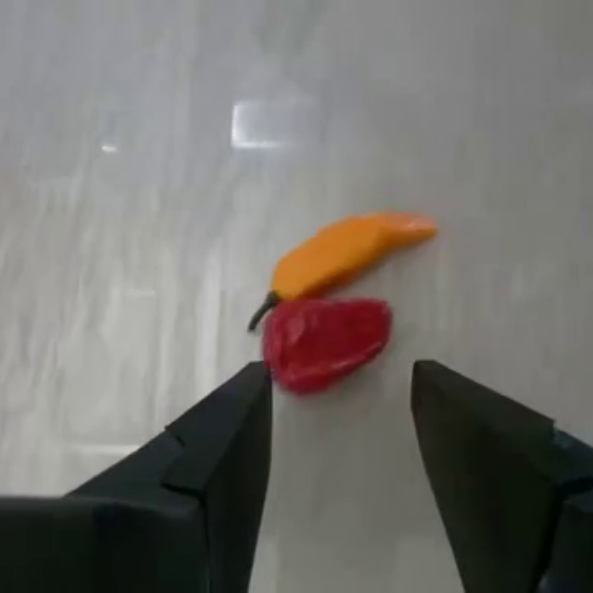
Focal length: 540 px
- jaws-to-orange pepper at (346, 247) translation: 0 inches right / 1 inch up / 2 inches forward
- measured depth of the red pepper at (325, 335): 6 inches
